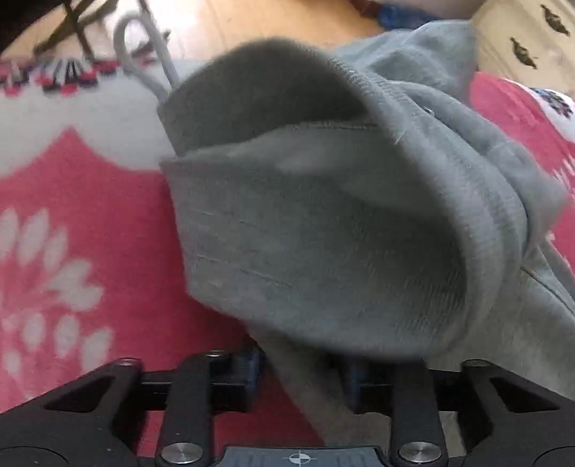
The additional distance from the camera to the spot at column 546, row 91, beyond the spot at column 107, row 223, is 29.8 cm.
Looking at the spot at column 520, row 425 and the spot at column 11, row 331, the one further back is the spot at column 11, row 331.
Between the spot at column 79, row 241 and the spot at column 195, row 369, the object deeper in the scene is the spot at column 79, row 241.
The z-distance from the camera to the spot at column 528, row 71 is 109.7 cm.
Straight-line distance, the spot at column 79, row 241 to the spot at column 11, row 331: 5.1 cm.
